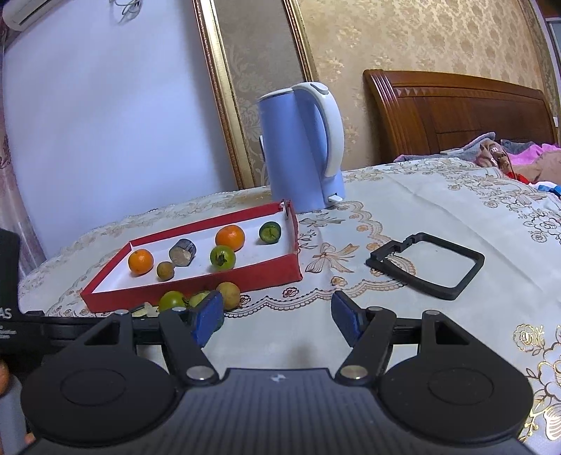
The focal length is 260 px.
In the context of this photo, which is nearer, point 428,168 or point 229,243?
point 229,243

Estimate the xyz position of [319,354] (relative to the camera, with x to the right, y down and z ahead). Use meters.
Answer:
(0.033, 0.094, 0.186)

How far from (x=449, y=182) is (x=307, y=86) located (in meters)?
0.349

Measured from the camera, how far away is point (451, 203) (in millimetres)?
369

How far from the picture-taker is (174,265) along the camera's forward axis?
38.8cm

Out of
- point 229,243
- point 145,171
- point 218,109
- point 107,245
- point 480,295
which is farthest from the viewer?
point 145,171

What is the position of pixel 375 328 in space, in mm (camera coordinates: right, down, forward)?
(32, 31, 78)

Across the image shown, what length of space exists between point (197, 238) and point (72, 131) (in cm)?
107.8

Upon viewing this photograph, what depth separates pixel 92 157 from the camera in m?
0.968

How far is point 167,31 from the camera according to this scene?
2.700 feet

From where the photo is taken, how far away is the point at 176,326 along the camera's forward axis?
78mm

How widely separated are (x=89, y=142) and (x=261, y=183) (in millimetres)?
850

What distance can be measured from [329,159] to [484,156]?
0.713m

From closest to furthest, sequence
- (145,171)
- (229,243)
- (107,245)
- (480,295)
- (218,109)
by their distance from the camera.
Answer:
(480,295) < (229,243) < (107,245) < (218,109) < (145,171)

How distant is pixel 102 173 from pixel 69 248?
0.458m

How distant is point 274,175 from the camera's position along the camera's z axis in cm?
49.1

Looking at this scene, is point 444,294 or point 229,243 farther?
point 229,243

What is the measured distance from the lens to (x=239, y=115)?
3.065 ft

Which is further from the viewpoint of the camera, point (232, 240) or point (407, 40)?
point (407, 40)

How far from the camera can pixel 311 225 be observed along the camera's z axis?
16.52 inches

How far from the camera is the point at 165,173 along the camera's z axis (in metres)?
1.053

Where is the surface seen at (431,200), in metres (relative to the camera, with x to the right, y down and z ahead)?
(0.269, -0.059, 0.399)

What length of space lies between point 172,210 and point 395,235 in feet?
2.108
